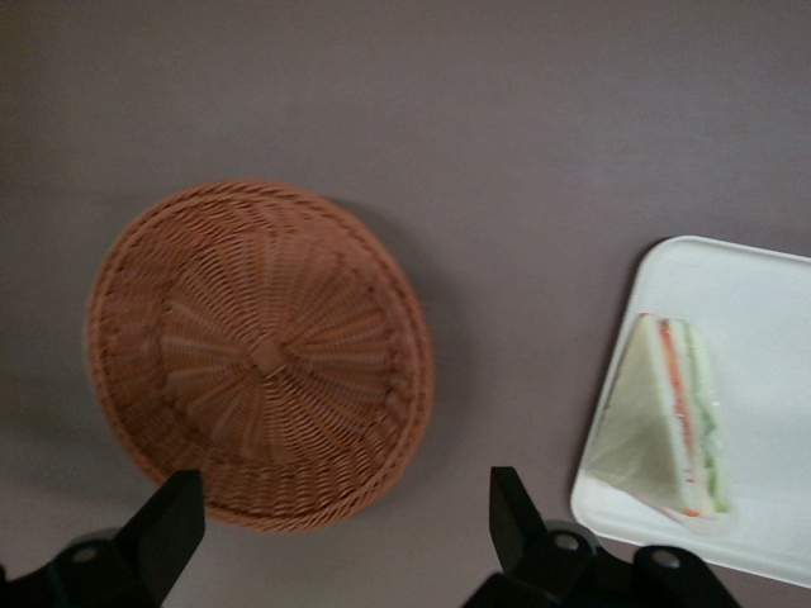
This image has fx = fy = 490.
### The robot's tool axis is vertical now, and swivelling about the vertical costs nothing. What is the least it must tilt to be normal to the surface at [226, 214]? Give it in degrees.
about 58°

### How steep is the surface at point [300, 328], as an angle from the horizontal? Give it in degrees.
about 3°

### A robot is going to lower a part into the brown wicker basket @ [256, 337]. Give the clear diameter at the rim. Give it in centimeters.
about 27 cm

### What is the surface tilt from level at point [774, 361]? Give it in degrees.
about 0°

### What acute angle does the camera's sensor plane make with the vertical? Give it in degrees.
about 76°

